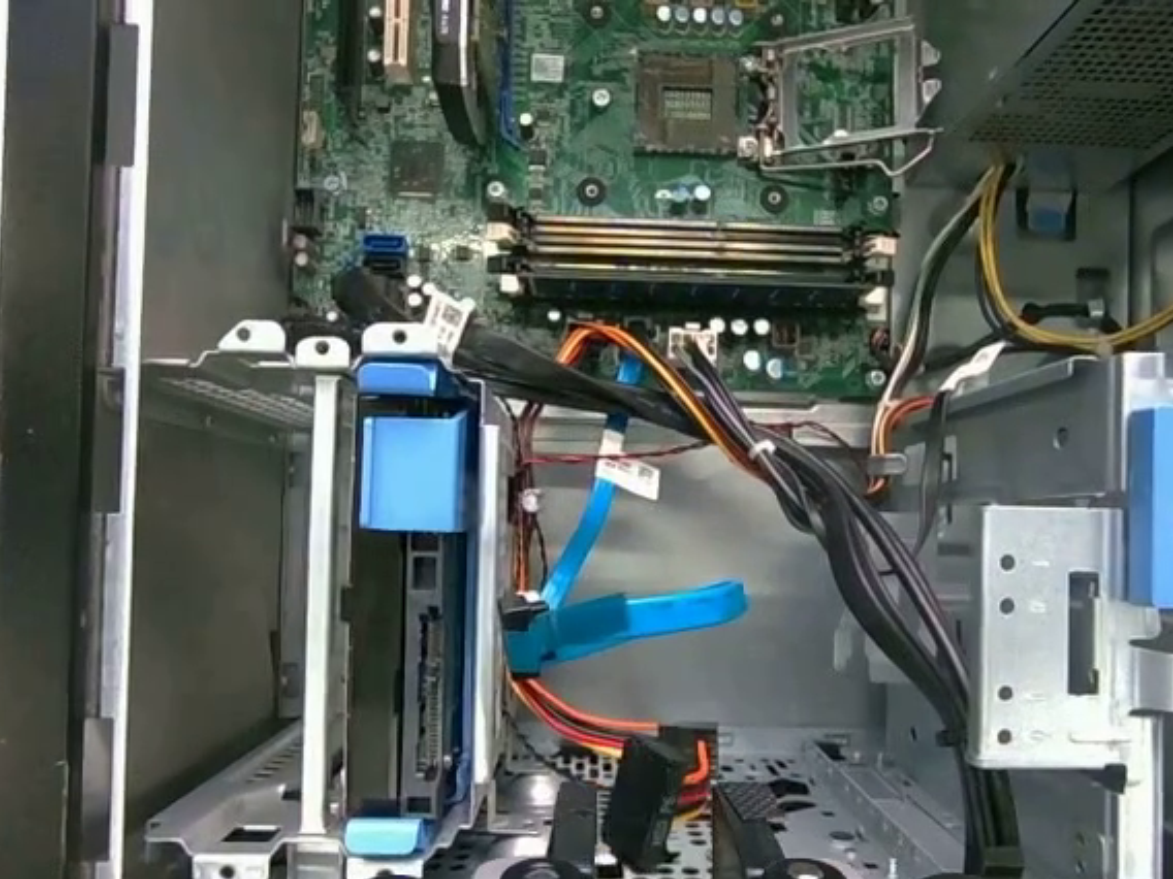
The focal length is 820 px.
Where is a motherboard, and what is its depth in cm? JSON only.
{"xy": [535, 159], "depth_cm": 33.1}
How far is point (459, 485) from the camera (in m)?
0.196
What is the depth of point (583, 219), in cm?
32.7
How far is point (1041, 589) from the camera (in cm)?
18.8
